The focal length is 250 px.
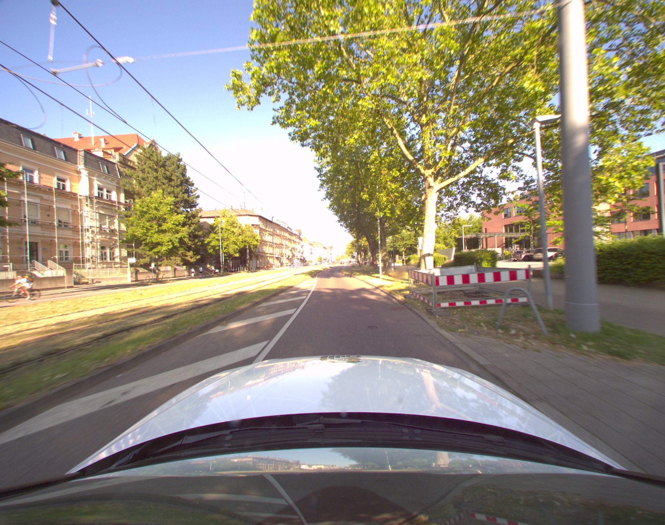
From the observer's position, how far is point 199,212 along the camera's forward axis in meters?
43.9

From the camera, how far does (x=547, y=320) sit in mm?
5017

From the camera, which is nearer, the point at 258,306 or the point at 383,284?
the point at 258,306

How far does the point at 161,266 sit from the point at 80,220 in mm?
10902

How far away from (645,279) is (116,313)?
1812 cm

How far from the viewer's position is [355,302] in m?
9.82

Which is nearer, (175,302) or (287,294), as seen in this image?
(175,302)

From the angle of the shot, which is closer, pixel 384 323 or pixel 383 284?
pixel 384 323

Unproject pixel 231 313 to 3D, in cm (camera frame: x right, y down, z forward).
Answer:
(-312, 154, 735)

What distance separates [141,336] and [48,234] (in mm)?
39440

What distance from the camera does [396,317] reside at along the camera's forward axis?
6.77 metres

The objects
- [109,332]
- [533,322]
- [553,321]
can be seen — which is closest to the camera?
[553,321]

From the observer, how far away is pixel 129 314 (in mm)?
8569

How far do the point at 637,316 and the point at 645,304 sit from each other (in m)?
1.62

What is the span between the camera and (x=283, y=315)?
7.59m

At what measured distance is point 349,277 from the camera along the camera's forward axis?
27.5 metres

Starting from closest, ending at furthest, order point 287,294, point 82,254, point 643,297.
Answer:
point 643,297, point 287,294, point 82,254

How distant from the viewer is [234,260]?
64.7m

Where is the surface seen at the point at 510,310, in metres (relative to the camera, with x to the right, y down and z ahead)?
(4.30, 1.22, 6.16)

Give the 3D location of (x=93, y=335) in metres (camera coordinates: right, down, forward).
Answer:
(-5.78, 1.76, 5.91)

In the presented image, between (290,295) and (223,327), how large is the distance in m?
6.37

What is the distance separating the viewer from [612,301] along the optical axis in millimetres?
6679

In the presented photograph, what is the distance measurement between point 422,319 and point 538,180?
428 cm
